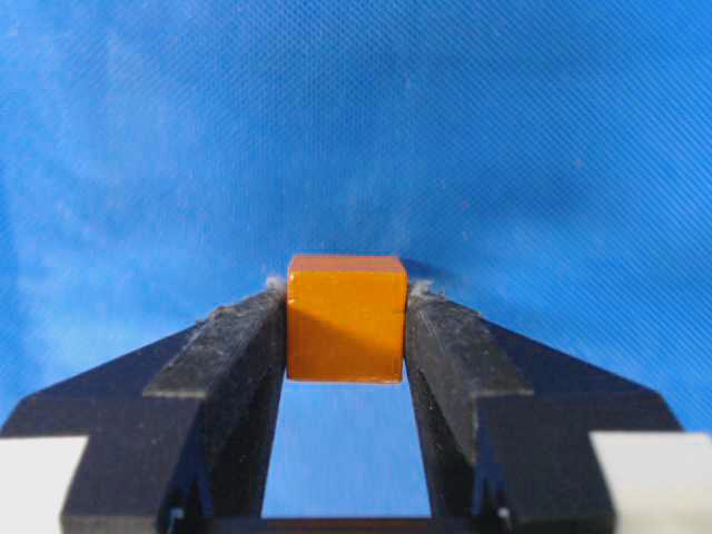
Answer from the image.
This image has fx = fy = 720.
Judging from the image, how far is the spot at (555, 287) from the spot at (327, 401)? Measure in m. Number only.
0.067

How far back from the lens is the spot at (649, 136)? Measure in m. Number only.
0.179

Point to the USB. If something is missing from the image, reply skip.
skip

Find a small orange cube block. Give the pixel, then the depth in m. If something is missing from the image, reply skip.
(346, 317), 0.153 m

